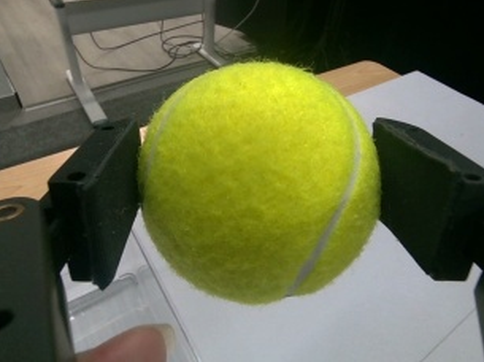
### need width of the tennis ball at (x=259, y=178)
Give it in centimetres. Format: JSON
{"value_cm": 6.7}

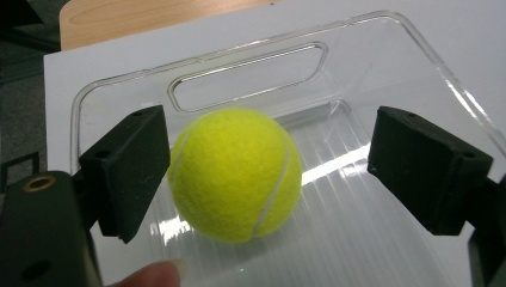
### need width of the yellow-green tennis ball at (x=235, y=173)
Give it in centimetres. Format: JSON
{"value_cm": 6.2}

